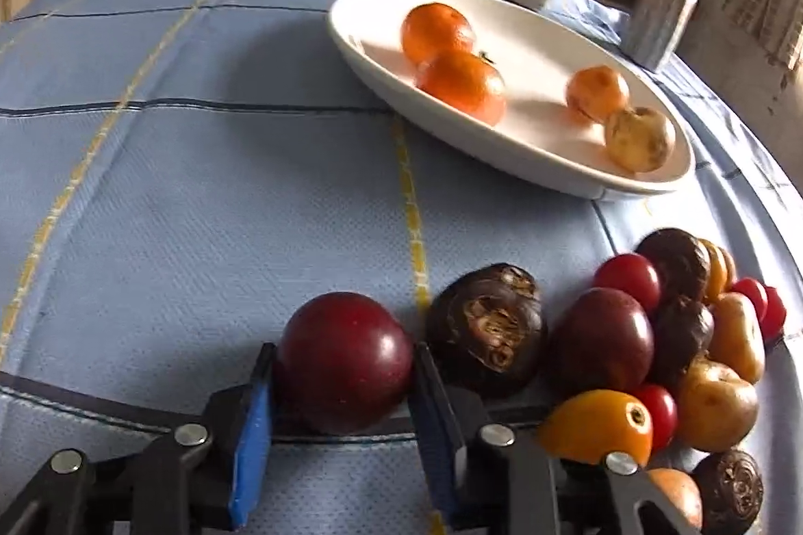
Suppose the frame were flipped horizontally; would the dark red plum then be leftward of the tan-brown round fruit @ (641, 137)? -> no
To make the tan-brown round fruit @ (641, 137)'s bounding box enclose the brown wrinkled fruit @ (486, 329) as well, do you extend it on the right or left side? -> left
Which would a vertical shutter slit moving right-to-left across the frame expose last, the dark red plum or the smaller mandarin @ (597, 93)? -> the dark red plum
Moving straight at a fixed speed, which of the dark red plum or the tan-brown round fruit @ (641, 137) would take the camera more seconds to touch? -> the tan-brown round fruit
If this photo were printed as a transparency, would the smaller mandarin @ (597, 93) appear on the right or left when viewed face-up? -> right
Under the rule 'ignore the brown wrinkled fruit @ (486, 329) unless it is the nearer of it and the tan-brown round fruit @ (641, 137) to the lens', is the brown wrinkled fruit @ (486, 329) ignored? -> no
